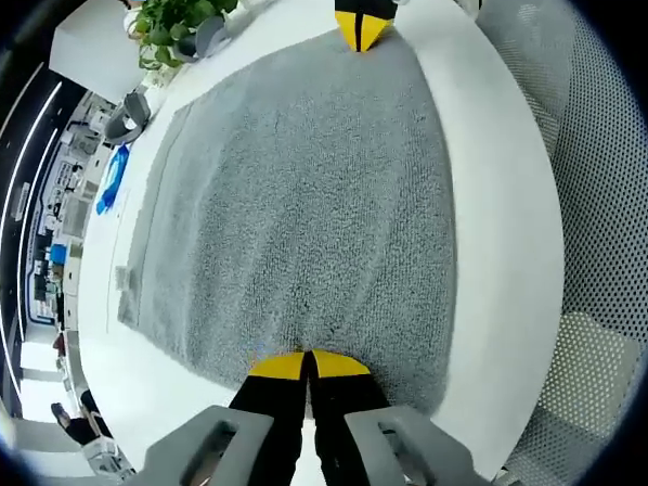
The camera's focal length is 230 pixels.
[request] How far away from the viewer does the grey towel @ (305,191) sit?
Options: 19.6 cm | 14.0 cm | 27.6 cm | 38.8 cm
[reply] 14.0 cm
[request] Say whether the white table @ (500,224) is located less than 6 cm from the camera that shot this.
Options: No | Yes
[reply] No
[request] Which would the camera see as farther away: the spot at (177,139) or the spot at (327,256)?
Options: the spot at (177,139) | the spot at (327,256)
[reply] the spot at (177,139)
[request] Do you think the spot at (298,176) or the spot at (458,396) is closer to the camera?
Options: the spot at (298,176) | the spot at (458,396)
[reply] the spot at (458,396)
